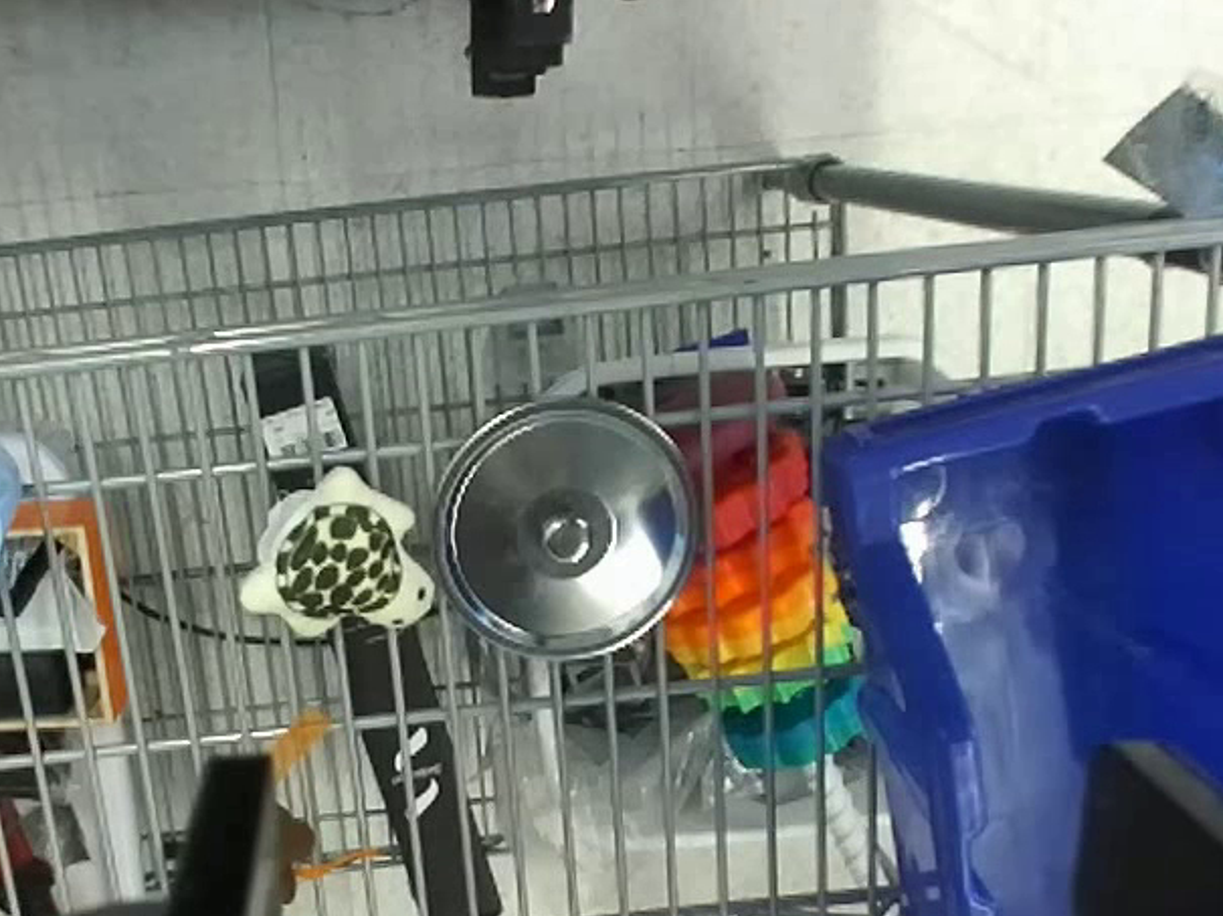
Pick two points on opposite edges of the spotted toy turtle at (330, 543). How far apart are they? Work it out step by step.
Actual size ≈ 5.3 cm
Edges: (321, 478), (342, 626)
Size in pixels = √((342 - 321)² + (626 - 478)²) = 149 px
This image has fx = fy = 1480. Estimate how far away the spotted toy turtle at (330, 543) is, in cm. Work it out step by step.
Distance = focal length · actual size / size in pixels = 1480 · 5.3 / 149 = 52.6 cm
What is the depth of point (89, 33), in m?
1.18
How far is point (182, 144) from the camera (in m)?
1.21
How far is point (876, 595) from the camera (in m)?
0.47
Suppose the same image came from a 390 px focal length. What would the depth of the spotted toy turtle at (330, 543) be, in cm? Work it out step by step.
Distance = focal length · actual size / size in pixels = 390 · 5.3 / 149 = 13.9 cm
